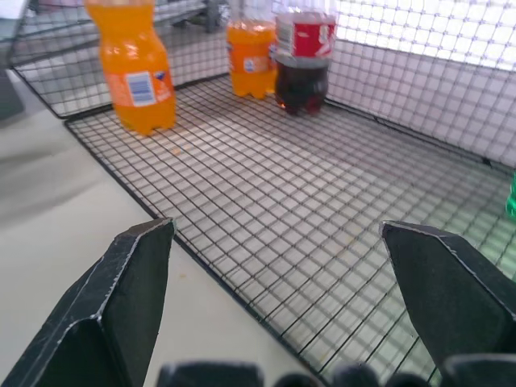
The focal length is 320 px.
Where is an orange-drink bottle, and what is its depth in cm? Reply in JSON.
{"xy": [133, 52], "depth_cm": 28.0}
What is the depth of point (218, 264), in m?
0.210
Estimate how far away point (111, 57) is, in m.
0.281
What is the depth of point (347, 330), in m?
0.178
